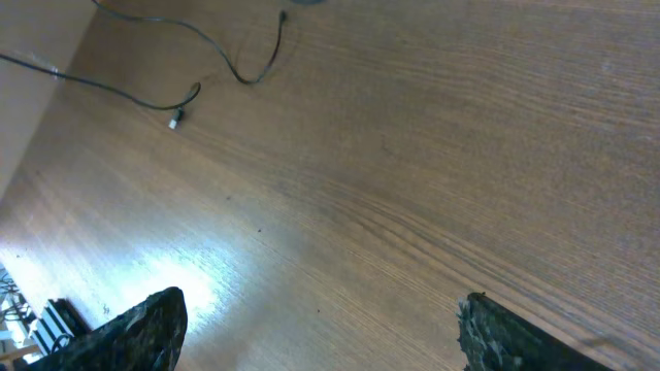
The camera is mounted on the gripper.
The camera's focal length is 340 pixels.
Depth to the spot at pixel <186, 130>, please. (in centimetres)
Roughly 50.1 centimetres
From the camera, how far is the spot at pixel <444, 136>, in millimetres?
Roughly 329 millimetres
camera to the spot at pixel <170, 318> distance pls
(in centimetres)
Roughly 8.5 centimetres
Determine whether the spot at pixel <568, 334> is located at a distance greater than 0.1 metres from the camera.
Yes
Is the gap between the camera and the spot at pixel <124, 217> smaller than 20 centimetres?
No
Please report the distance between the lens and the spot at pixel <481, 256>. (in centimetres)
Roughly 29.1 centimetres
